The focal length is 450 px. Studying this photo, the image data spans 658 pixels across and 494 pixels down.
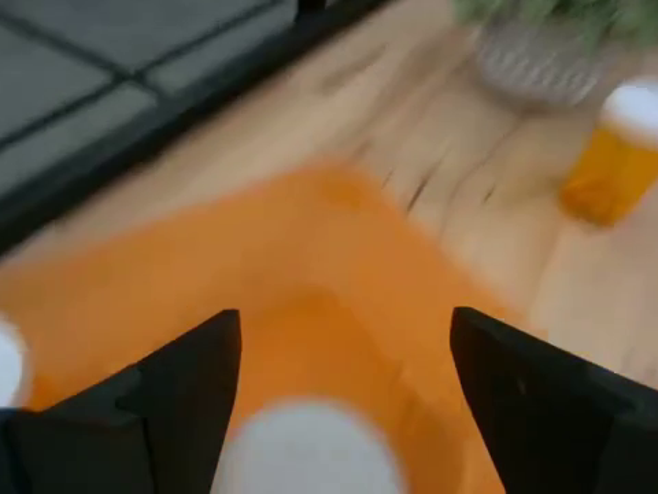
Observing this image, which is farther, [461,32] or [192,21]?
[192,21]

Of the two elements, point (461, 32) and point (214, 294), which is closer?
point (214, 294)

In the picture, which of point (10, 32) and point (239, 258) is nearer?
point (239, 258)

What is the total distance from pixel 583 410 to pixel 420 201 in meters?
0.210

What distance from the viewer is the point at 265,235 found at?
236 mm

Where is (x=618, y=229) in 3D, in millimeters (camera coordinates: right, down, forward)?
(168, -10, 263)

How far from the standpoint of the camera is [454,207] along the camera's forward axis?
264 millimetres

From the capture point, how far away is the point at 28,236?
0.734ft

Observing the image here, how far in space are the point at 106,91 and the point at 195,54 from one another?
19.07 inches

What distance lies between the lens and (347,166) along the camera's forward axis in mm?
281

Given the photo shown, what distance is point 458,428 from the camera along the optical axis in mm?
179

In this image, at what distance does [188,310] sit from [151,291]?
0.022m

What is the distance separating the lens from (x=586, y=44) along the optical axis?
278mm

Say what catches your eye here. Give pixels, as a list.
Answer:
- white-capped pill bottle [307, 446]

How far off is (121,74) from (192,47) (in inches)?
15.52

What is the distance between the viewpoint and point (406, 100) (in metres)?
0.336

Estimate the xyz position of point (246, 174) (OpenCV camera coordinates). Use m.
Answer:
(-0.051, -0.044, 0.268)

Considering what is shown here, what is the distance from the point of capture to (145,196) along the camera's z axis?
250 mm
